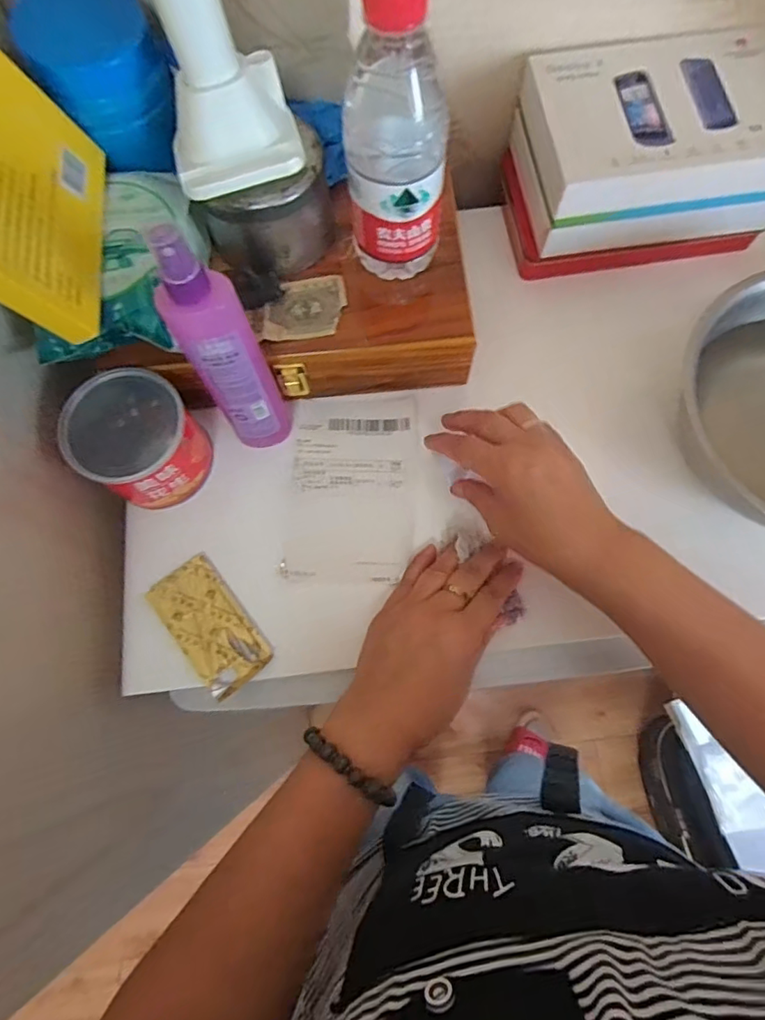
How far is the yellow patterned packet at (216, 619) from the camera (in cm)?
39.7
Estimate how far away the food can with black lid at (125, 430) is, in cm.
39.9
